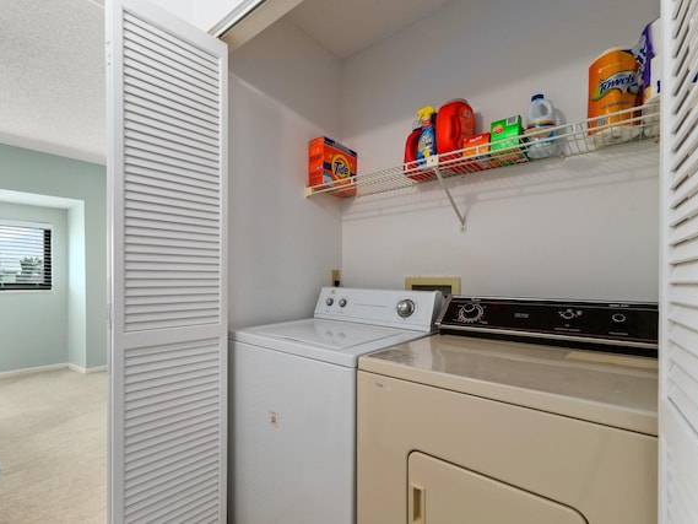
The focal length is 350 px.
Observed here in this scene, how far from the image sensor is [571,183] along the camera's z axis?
1421mm

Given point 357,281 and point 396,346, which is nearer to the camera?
point 396,346

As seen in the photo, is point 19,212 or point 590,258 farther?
point 19,212

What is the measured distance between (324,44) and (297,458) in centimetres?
222

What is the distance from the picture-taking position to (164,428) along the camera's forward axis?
4.21 ft

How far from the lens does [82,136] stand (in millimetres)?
3631

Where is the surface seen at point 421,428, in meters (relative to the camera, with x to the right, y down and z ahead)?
(0.19, 0.44, 0.92)

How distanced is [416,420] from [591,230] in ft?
3.45

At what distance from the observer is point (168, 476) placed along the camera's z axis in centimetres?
129

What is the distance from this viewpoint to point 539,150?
1.42 metres

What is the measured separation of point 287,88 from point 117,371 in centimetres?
157

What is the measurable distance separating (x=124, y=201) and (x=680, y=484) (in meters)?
1.49

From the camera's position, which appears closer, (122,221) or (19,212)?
(122,221)

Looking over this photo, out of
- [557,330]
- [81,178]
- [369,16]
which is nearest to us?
[557,330]

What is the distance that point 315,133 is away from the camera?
82.3 inches

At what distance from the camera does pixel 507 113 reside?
1.58m

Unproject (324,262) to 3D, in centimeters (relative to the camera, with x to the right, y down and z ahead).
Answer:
(-15, 0, 212)

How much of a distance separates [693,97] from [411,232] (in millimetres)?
1436

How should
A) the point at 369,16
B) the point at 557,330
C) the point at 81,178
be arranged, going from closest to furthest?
the point at 557,330 < the point at 369,16 < the point at 81,178

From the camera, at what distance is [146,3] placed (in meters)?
1.22

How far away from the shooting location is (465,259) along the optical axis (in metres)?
1.71

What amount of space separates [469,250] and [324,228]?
2.80 feet

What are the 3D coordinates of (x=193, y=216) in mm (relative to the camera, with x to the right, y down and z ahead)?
(-600, -176, 1363)
